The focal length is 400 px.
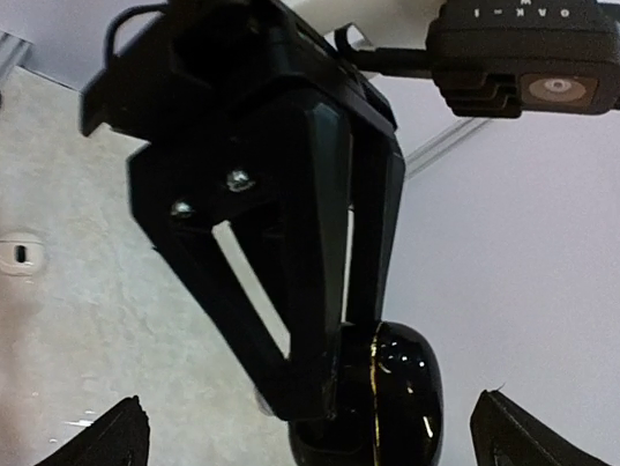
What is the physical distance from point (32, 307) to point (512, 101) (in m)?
0.423

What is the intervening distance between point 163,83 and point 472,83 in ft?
0.238

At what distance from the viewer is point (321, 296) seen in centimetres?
8.7

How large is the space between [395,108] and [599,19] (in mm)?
658

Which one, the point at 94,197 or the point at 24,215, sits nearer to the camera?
the point at 24,215

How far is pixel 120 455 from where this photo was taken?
0.251ft

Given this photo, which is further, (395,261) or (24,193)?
(395,261)

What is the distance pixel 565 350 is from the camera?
486mm

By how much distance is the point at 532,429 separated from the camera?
0.230 ft

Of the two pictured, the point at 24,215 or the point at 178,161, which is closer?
the point at 178,161

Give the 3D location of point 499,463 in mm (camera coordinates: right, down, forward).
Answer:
(48, 58, 80)

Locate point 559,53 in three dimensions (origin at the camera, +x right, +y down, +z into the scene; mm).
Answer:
(55, -38, 68)

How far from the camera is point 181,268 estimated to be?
100 mm

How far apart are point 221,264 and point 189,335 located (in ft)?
1.253

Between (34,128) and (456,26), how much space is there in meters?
0.515

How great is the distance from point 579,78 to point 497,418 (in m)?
0.084

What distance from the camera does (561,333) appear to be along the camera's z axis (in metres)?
0.498

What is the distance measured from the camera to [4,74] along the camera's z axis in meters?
0.394

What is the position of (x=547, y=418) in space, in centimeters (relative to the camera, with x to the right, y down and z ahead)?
(35.4, 27.8, 47.1)

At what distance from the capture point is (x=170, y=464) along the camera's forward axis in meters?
0.349

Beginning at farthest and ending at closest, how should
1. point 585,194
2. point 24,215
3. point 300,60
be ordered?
point 585,194, point 24,215, point 300,60

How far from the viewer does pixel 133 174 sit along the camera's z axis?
0.333 feet

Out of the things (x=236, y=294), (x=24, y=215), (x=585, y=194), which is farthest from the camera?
(x=585, y=194)
